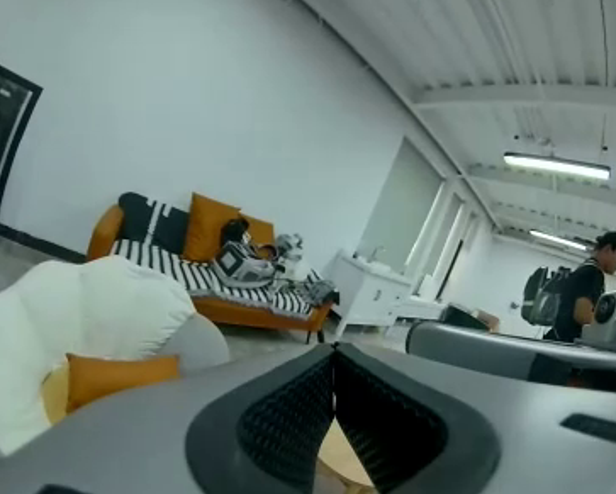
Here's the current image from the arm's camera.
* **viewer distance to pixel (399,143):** 290.4 centimeters
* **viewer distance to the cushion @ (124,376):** 68.7 centimeters
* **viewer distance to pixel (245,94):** 183.1 centimeters
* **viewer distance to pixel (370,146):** 267.0 centimeters
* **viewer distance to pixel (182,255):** 178.2 centimeters
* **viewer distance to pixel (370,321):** 288.3 centimeters
